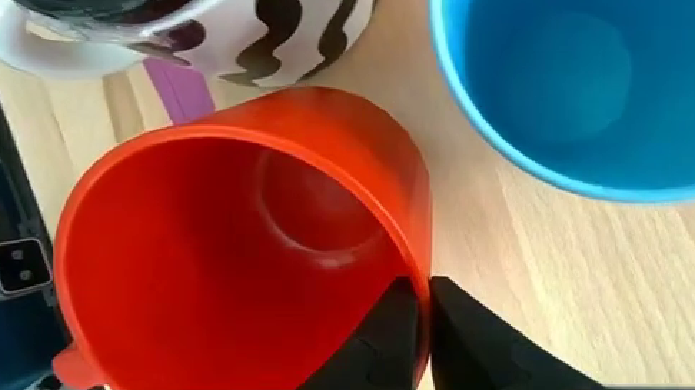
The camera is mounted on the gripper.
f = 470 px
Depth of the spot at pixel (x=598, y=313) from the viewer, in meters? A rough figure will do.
0.18 m

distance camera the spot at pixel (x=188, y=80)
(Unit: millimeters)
377 mm

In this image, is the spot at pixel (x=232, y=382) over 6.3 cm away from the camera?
Yes

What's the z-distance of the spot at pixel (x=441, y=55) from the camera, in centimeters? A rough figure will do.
8 cm

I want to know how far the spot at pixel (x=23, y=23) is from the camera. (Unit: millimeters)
159 mm

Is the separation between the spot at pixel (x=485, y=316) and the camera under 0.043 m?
No

